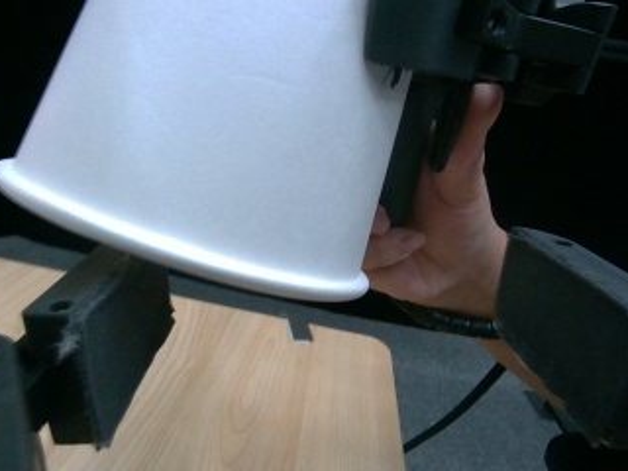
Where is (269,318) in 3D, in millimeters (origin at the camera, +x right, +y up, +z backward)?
(-49, -91, -465)

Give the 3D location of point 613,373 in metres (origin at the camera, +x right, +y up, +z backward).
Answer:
(0.054, -0.025, -0.079)

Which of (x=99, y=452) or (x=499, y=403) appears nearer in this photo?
(x=99, y=452)

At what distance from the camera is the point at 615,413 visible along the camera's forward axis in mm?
79

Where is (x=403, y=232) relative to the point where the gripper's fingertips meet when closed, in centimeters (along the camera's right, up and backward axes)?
(3.2, 0.9, -6.4)

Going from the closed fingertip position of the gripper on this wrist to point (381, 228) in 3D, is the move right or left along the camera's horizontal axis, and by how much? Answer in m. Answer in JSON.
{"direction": "right", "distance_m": 0.022}

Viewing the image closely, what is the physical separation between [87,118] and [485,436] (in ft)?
4.089

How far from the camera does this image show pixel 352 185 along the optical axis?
0.237ft

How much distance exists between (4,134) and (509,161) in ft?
4.710

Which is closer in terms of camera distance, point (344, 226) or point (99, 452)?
point (344, 226)

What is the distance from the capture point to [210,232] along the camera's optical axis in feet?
0.204

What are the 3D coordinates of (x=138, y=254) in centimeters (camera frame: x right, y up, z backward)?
(-2.5, -0.3, -5.9)

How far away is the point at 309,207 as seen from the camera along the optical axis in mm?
67

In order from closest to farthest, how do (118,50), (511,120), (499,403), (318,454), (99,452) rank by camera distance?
(118,50)
(99,452)
(318,454)
(511,120)
(499,403)

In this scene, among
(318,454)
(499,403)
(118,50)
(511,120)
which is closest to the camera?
(118,50)

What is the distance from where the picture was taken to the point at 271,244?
0.066m

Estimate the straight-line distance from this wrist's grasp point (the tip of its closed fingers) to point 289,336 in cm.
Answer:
34.2

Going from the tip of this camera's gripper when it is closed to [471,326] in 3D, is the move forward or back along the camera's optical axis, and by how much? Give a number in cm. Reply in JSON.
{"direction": "forward", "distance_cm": 10.7}

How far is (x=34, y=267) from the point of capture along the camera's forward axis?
47.4 cm

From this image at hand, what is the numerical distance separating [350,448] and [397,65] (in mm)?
318

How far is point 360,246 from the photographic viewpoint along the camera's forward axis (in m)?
0.080

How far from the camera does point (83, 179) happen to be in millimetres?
60

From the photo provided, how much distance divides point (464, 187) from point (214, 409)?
26.7 centimetres

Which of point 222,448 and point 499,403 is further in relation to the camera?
point 499,403

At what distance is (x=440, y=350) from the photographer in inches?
54.85

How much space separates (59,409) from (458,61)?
0.097 meters
